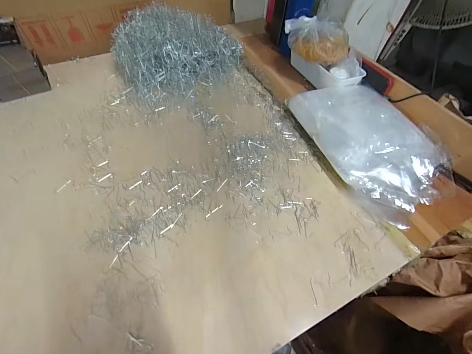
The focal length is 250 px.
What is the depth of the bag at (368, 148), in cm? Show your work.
Endpoints: (305, 91), (430, 204)
Actual size ≈ 33.7 cm
Apparent size = √((430 − 305)² + (204 − 91)²) = 169 px
Distance from the camera = focal length × actual size ÷ apparent size = 250 × 33.7 ÷ 169 = 49.9 cm
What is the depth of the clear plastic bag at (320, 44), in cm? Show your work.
Endpoints: (287, 40), (349, 40)
Actual size ≈ 14.4 cm
Apparent size = 349 − 287 = 62 px
Distance from the camera = focal length × actual size ÷ apparent size = 250 × 14.4 ÷ 62 = 58.1 cm
